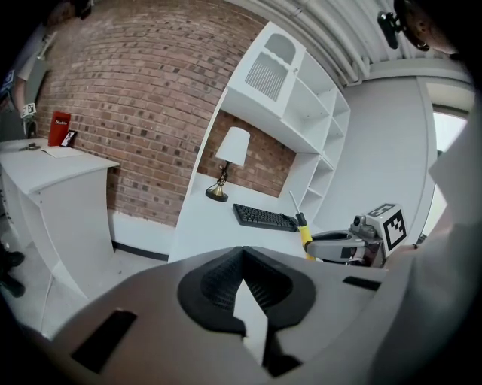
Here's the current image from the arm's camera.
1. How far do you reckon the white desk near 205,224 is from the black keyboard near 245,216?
17.6 cm
